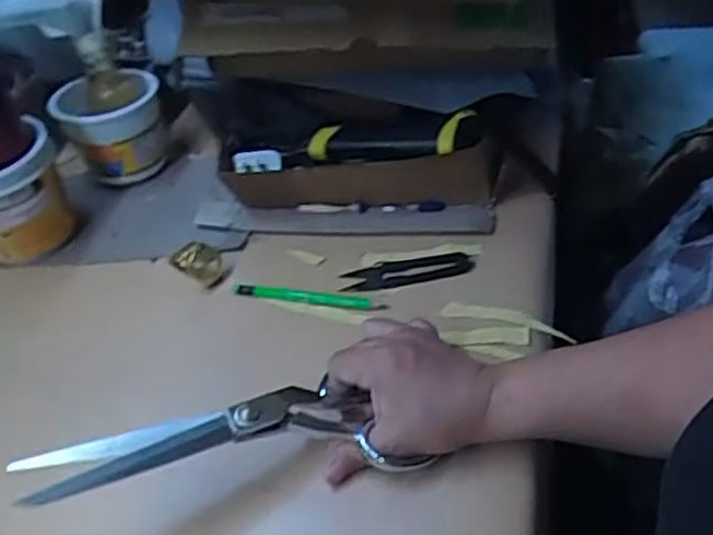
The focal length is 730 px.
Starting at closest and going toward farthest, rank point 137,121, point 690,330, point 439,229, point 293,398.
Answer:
1. point 690,330
2. point 293,398
3. point 439,229
4. point 137,121

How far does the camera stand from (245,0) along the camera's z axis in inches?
19.91

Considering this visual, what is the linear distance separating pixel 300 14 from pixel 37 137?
0.758 feet

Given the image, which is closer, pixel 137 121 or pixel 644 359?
pixel 644 359

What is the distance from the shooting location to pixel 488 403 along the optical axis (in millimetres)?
414

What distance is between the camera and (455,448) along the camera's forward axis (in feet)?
1.38

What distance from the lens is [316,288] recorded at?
1.835ft

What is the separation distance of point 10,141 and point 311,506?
0.36 metres

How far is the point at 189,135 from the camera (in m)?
0.72

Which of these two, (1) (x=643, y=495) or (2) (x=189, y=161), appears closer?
(1) (x=643, y=495)

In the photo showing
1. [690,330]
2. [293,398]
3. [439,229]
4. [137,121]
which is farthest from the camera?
[137,121]

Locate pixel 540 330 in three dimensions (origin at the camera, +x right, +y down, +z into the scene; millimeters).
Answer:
(127, 44, 496)

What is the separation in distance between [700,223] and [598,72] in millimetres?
519

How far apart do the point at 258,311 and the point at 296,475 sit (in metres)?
0.16

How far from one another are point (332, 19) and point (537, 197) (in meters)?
0.22

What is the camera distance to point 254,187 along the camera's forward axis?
0.60m

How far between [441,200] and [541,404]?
0.23m

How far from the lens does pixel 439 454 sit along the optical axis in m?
0.42

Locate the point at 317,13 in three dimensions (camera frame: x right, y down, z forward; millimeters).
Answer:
(-26, -175, 507)

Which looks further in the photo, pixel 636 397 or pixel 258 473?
pixel 258 473

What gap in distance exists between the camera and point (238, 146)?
63.1 centimetres

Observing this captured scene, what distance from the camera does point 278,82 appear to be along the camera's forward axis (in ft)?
1.97

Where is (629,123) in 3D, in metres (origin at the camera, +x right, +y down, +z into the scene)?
(0.373, -0.197, 0.975)
